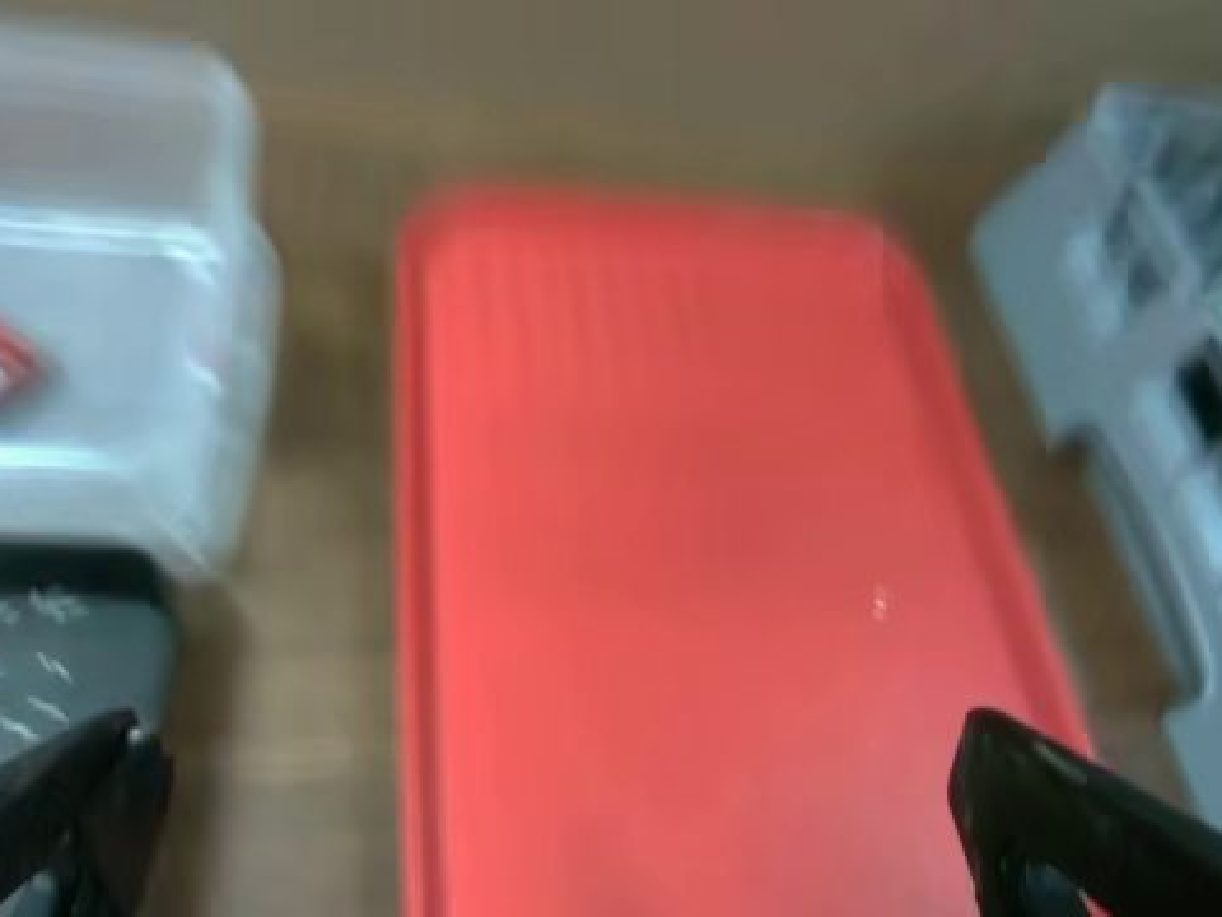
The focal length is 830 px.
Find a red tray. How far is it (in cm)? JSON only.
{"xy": [719, 599], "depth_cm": 37.3}
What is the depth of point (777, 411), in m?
0.428
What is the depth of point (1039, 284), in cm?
48.1
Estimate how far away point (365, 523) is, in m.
0.361
